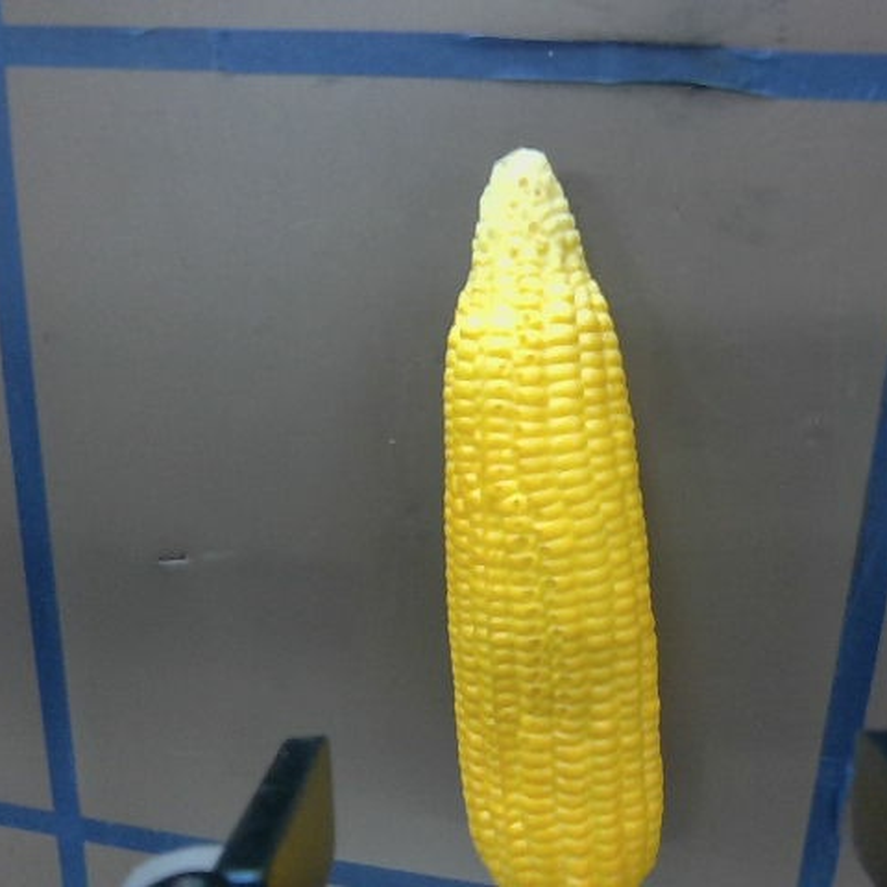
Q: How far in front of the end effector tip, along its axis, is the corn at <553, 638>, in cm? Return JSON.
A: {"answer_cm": 3.1}
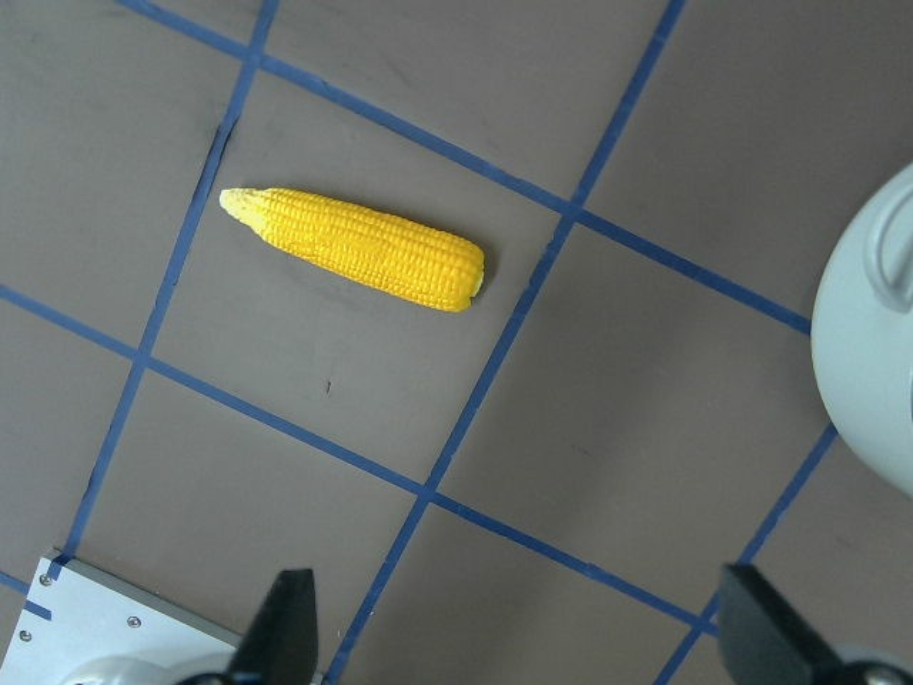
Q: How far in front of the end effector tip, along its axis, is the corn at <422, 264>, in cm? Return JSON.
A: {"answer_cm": 27.3}
